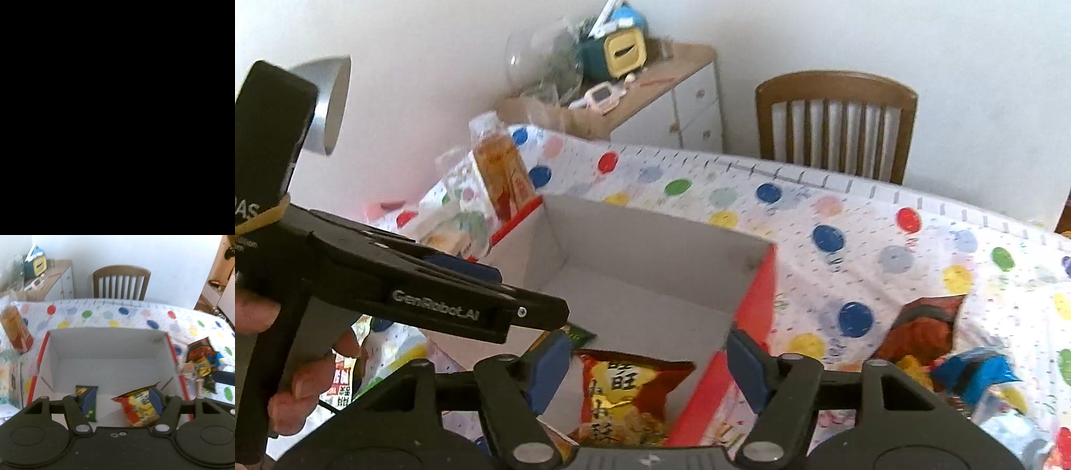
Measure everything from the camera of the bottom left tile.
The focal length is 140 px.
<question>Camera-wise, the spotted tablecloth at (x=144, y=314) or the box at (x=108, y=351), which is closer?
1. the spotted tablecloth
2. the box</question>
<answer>2</answer>
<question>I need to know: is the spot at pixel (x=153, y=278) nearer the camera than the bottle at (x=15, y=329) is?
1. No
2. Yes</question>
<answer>1</answer>
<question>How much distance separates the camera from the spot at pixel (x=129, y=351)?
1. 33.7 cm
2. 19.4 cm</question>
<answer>1</answer>
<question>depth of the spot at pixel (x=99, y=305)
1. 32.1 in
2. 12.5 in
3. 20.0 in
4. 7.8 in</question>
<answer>3</answer>
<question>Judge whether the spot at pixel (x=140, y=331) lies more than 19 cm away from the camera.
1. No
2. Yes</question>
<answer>2</answer>
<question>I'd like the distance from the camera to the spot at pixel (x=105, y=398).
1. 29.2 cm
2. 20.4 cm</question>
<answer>1</answer>
